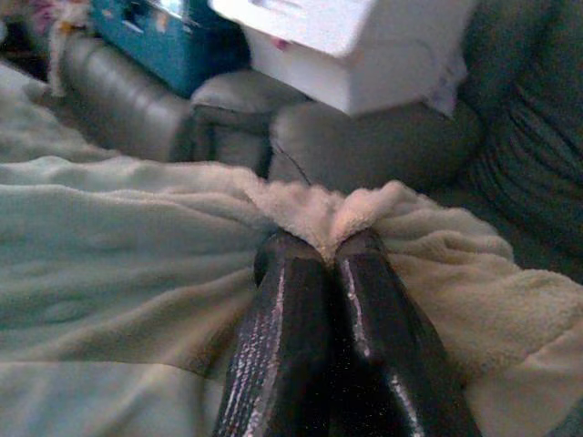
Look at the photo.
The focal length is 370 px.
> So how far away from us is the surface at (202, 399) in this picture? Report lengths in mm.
Roughly 78 millimetres from the viewpoint.
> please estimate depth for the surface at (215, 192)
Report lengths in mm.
Roughly 120 millimetres.
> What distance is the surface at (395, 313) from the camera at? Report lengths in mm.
About 62 millimetres from the camera.
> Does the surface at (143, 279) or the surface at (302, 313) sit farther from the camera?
That would be the surface at (143, 279).
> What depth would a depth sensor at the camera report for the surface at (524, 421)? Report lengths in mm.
It's 70 millimetres away.
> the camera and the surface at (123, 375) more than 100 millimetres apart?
no
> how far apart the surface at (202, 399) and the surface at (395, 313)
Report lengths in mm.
Best guess: 45 millimetres.
